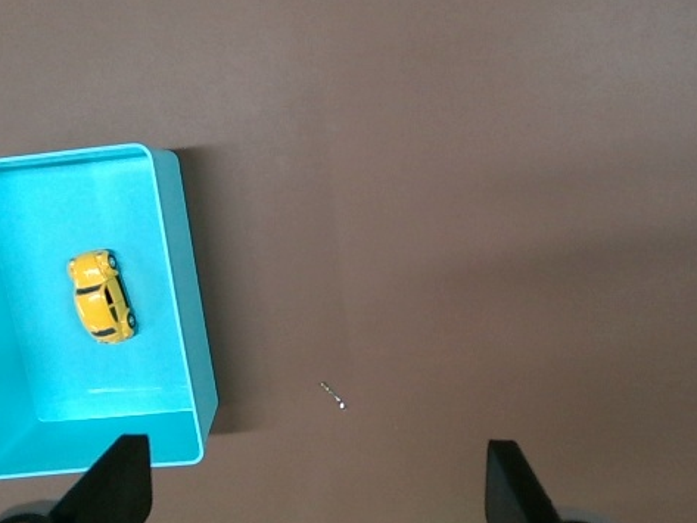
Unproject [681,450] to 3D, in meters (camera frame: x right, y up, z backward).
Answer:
(0.374, -0.211, -0.632)

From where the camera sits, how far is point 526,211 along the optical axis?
0.574 metres

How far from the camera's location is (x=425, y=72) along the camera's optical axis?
543 millimetres

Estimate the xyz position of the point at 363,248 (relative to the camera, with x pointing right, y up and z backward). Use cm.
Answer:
(1.5, 1.4, -58.1)

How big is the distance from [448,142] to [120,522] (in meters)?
0.483

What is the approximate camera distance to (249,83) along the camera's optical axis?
1.792 feet

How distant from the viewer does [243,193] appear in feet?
1.871

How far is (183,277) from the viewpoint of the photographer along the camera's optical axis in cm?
52.9

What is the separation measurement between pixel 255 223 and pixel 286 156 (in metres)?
0.074

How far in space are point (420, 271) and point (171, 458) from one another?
302 millimetres

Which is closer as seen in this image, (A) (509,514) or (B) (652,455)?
(A) (509,514)

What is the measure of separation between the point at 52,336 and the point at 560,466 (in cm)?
57.5

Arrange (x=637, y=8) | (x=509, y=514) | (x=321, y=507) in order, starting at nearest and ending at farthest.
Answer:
(x=509, y=514) → (x=637, y=8) → (x=321, y=507)

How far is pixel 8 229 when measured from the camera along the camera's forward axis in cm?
58.3

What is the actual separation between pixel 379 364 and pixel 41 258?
0.369m

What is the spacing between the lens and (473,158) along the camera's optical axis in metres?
0.561

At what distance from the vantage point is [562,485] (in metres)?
0.641

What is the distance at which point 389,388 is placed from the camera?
61.6 centimetres

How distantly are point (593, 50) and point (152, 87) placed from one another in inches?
16.72

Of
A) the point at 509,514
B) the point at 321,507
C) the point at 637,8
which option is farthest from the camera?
the point at 321,507

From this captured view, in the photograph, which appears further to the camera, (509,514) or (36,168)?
(36,168)

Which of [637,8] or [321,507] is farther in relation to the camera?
[321,507]

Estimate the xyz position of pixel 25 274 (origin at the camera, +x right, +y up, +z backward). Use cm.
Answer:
(-33.6, -1.4, -59.6)
